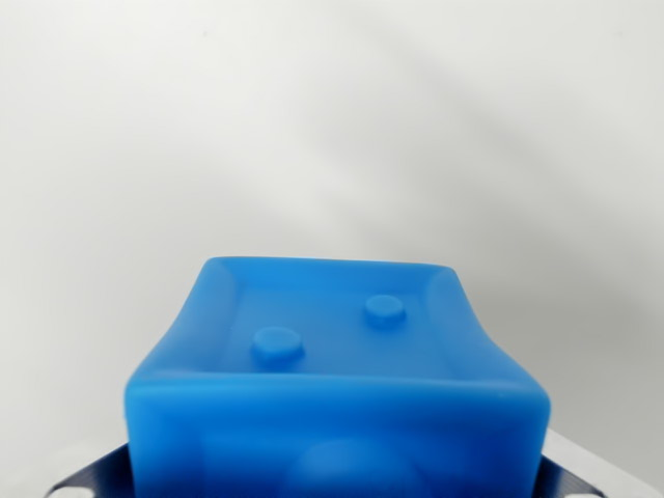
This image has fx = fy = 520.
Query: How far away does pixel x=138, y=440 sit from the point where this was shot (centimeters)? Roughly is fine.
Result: ~7 centimeters
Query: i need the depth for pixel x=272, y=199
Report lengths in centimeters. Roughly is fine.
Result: ~24 centimeters
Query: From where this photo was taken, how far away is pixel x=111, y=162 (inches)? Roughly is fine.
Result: ~9 inches
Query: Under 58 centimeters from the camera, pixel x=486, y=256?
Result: yes
